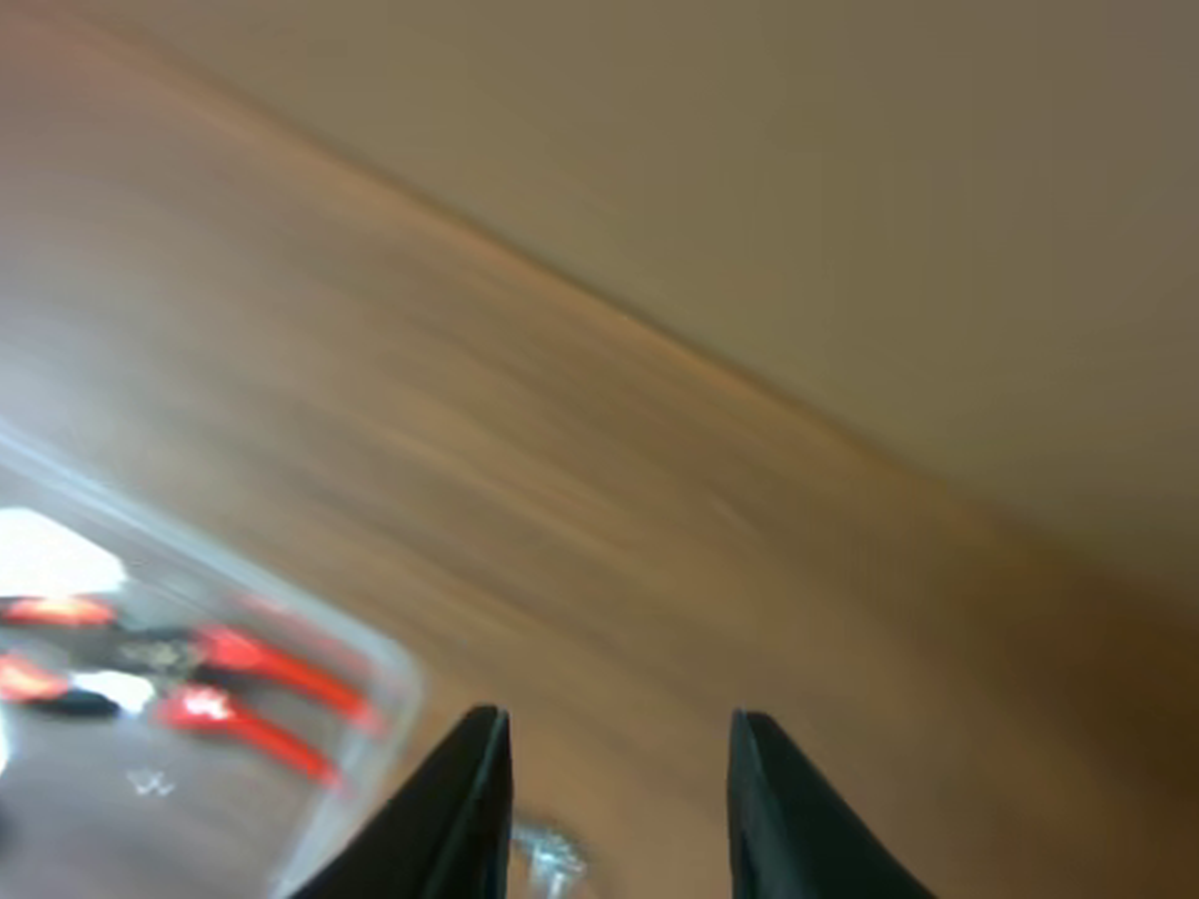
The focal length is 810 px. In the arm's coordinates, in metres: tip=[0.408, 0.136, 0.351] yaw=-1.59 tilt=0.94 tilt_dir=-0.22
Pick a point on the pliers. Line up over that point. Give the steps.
Pliers: pixel (181, 658)
Going straight down, the gripper lands at: (426, 841)
Gap right in the picture ≈ -0.134 m
Gap up in the picture ≈ 0.083 m
Picture right, in the arm's axes = (cos(yaw), sin(yaw)) = (cos(-1.59), sin(-1.59)) = (-0.019, -1.000)
Picture up, in the arm's axes = (-sin(yaw), cos(yaw)) = (1.000, -0.019)
Move = gap right × picture right + gap up × picture up = -0.134 × (-0.019, -1.000) + 0.083 × (1.000, -0.019) = (0.086, 0.132) m
Goal = tip + move = (0.408, 0.136) + (0.086, 0.132) = (0.494, 0.268) m
Distance to move = √(0.086² + 0.132²) = 0.158 m
Lined up before moving (within 0.02 m)? 0.158 ≥ 0.02, so no
